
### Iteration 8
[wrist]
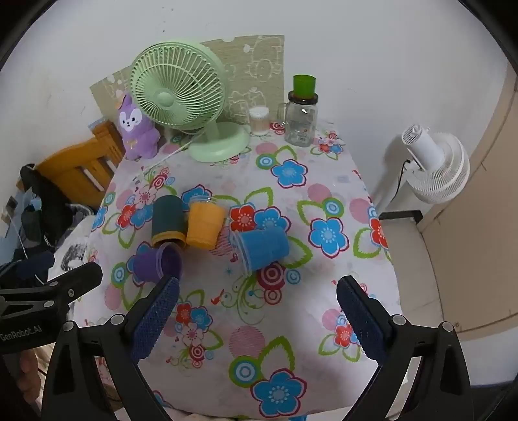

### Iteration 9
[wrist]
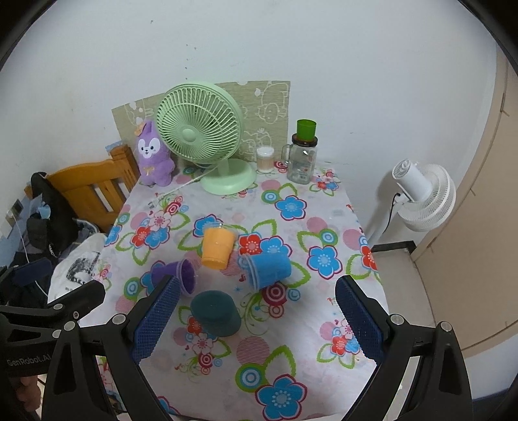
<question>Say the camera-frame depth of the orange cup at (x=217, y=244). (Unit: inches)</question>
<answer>15.1</answer>
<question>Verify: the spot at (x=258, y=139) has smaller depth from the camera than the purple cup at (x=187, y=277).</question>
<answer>no</answer>
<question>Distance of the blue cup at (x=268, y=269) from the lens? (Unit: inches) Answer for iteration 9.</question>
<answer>13.5</answer>
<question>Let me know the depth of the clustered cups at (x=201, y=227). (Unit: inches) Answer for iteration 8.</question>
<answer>12.9</answer>
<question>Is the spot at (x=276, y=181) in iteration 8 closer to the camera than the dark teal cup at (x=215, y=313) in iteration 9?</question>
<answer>no</answer>
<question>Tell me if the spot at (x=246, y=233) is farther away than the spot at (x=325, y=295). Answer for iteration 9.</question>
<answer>yes</answer>
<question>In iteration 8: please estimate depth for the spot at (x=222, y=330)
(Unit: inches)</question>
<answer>11.3</answer>
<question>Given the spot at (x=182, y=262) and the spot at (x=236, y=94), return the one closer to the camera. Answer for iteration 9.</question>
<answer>spot at (x=182, y=262)</answer>
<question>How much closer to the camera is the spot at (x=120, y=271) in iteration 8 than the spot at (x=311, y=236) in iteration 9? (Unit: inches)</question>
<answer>4.4</answer>
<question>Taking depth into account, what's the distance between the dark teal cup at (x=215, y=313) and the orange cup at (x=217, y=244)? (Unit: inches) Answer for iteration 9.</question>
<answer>6.3</answer>
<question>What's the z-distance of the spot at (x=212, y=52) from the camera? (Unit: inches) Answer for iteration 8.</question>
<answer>9.3</answer>
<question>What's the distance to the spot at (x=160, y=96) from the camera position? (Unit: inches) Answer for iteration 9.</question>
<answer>18.8</answer>
